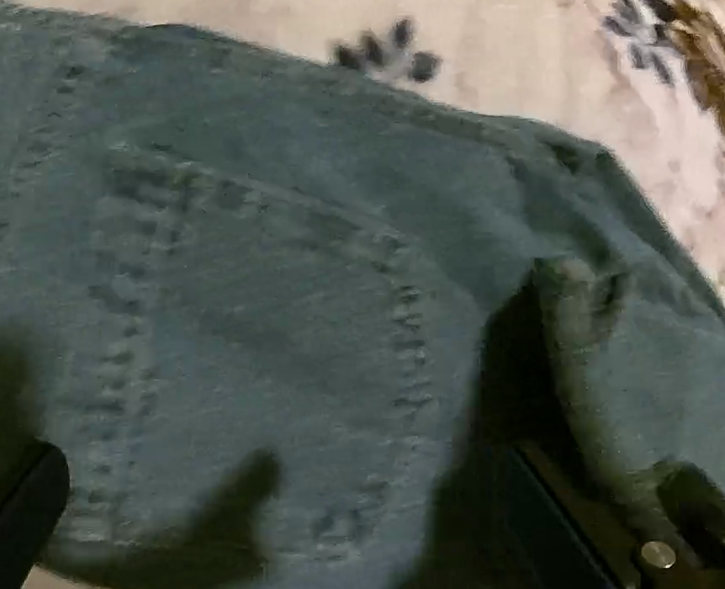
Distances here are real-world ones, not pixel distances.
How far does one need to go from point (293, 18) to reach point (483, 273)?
13.4 cm

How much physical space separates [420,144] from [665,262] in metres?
0.16

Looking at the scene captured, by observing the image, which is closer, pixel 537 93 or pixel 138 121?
pixel 138 121

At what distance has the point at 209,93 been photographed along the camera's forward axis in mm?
176

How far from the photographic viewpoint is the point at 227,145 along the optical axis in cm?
17.5

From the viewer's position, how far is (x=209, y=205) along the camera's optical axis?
169 mm

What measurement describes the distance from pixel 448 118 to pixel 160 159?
122 mm

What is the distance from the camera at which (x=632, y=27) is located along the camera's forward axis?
0.945ft

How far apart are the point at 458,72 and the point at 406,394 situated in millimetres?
152

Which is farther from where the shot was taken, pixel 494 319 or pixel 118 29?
pixel 494 319

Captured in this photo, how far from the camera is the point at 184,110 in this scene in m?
0.17

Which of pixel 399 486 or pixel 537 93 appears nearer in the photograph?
pixel 399 486

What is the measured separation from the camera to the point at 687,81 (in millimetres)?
305

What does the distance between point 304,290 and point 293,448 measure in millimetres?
55

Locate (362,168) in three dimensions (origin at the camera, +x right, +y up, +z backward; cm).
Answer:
(0.1, 4.8, -19.5)

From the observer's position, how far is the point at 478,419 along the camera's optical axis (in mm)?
201

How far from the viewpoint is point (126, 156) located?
0.527 feet

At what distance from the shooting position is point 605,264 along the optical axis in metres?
0.23

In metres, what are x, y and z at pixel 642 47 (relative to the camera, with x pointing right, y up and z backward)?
(0.199, 0.165, -0.288)

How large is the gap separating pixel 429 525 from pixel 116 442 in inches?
4.76

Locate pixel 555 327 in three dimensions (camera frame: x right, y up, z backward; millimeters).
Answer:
(83, -14, -209)
